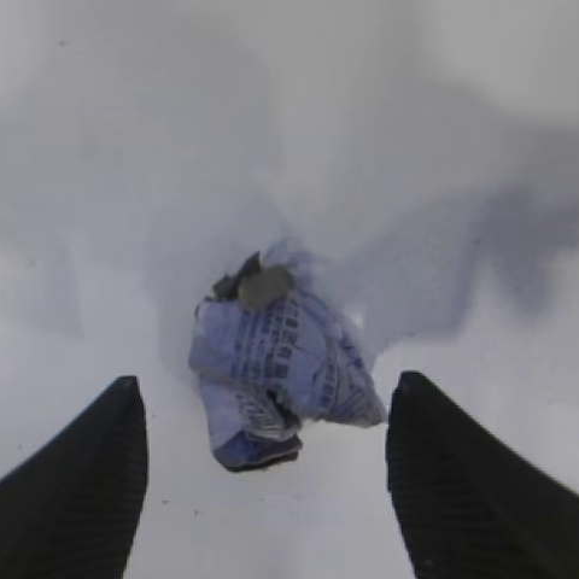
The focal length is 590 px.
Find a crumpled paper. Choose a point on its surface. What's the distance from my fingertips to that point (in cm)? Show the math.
Where the fingertips would meet: at (264, 390), depth ≈ 12.1 cm
Crumpled paper: at (281, 363), depth ≈ 12.2 cm
Ahead = object depth - fingertip depth = 12.2 - 12.1 = 0.1 cm
Right of the fingertips ≈ 0.4 cm
Down from the fingertips ≈ -0.5 cm
Total distance = √(ahead² + right² + down²) = √(0.1² + 0.4² + (-0.5)²) = 0.6 cm
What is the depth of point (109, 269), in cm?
14.1
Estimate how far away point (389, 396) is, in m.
0.149
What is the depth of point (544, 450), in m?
0.153
